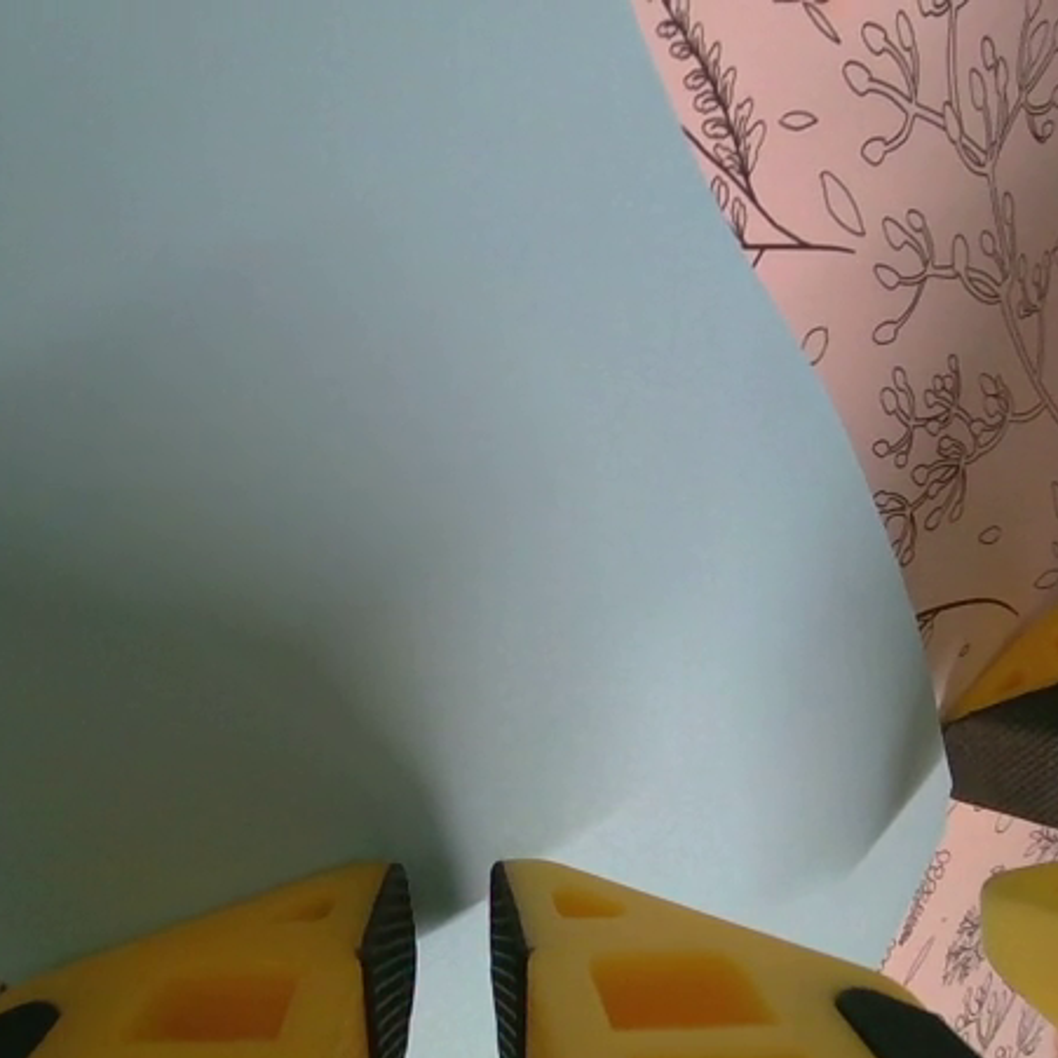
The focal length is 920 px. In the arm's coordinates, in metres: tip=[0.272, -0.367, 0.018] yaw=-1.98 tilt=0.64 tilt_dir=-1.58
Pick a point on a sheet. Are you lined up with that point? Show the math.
Sheet: at (256, 355)
Where the gripper would land if lowered vertically: (429, 886)
Error right in the image ≈ -0.017 m
Error up in the image ≈ 0.054 m
Image right, in the arm's axes = (cos(yaw), sin(yaw)) = (cos(-1.98), sin(-1.98)) = (-0.398, -0.917)
Image up, in the arm's axes = (-sin(yaw), cos(yaw)) = (0.917, -0.398)
Move = error right × image right + error up × image up = -0.017 × (-0.398, -0.917) + 0.054 × (0.917, -0.398) = (0.056, -0.006) m
Target = tip + move = (0.272, -0.367) + (0.056, -0.006) = (0.328, -0.373) m
Length of the move = √(0.056² + (-0.006)²) = 0.056 m
Lined up (within 0.02 m)? 0.056 ≥ 0.02, so no
